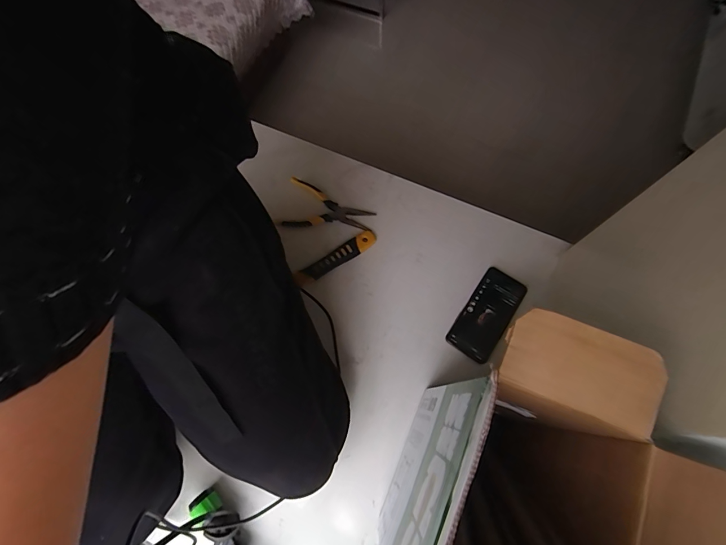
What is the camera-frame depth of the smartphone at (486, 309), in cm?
62.9
